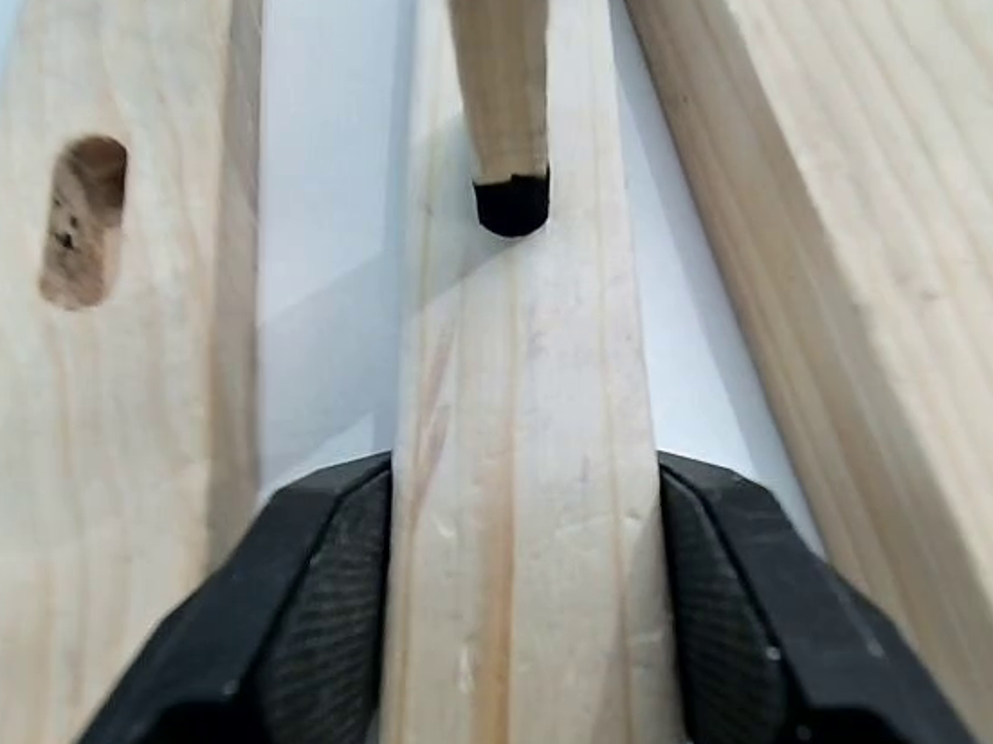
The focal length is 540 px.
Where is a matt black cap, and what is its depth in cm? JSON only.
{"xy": [510, 202], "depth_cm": 9.0}
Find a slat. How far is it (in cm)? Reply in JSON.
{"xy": [518, 373], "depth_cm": 8.8}
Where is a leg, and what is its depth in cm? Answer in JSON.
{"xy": [498, 49], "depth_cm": 6.5}
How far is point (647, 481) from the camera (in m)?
0.082
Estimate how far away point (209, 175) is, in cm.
10.2
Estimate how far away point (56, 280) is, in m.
0.095
